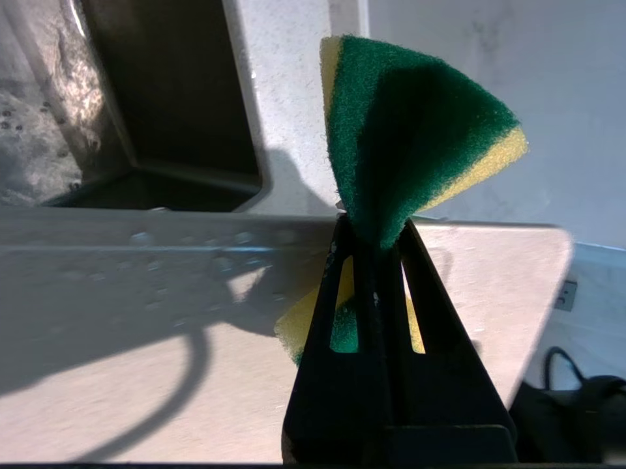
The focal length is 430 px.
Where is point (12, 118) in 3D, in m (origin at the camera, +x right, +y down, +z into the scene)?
(-0.302, -0.117, 0.446)

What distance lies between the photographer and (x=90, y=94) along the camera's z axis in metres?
0.498

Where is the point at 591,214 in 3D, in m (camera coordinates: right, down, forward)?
(0.341, -0.024, 0.501)

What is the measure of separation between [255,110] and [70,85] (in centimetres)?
21.9

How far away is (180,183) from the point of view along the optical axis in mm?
494

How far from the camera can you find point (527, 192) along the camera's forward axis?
524mm

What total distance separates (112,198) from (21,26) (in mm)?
185

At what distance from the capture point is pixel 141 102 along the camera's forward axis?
1.612 ft

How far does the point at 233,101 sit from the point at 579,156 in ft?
1.288

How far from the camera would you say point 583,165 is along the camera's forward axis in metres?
0.477

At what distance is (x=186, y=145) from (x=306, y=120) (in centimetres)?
14.0

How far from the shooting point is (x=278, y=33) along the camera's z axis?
43.4cm

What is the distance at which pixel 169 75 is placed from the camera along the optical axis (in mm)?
454

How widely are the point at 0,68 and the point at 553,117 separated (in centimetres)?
57.9

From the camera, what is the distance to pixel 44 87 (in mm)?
464

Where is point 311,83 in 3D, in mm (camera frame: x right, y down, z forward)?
(-1, -174, 494)

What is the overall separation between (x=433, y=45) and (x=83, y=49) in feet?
1.285

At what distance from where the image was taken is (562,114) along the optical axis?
1.518ft
